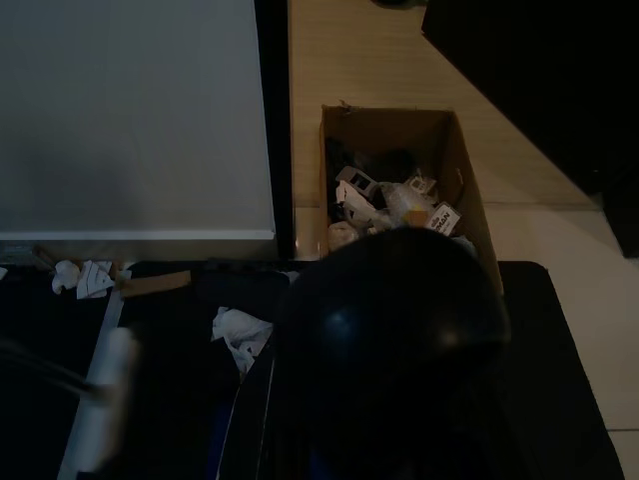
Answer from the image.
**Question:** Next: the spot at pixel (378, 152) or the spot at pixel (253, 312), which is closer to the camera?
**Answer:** The spot at pixel (253, 312).

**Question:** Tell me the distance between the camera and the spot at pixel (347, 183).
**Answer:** 777 millimeters.

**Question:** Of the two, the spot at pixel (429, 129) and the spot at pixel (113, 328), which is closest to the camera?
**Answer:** The spot at pixel (113, 328).

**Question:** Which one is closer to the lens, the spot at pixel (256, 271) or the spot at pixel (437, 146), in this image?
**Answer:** The spot at pixel (256, 271).

